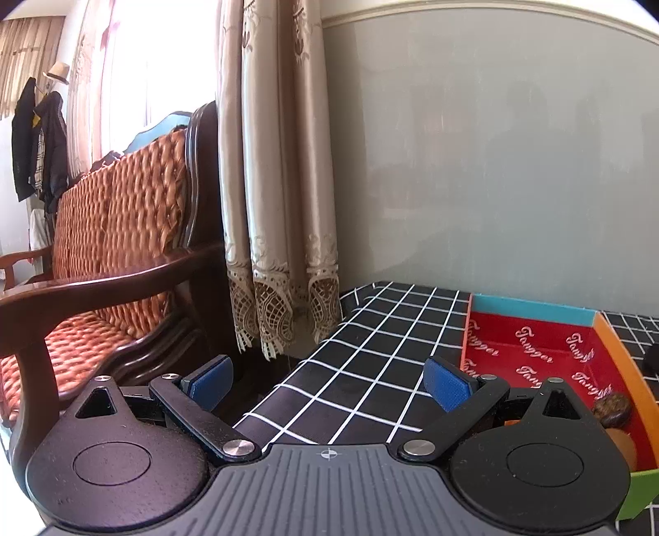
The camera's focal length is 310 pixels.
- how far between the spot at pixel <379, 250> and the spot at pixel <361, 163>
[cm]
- 17.0 centimetres
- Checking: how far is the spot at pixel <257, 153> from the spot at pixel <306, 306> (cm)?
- 29.9 centimetres
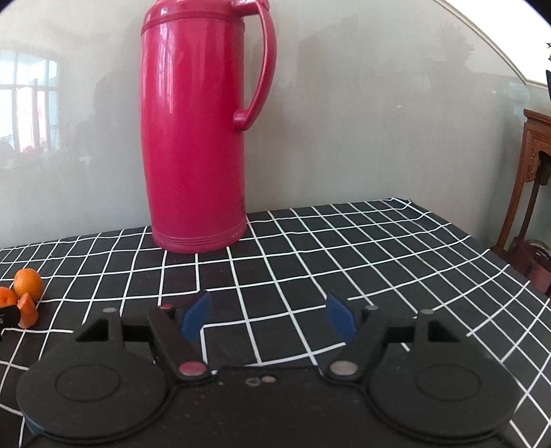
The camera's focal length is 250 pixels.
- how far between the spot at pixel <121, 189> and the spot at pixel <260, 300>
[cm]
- 28.6 centimetres
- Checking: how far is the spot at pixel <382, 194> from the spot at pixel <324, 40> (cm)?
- 32.8 centimetres
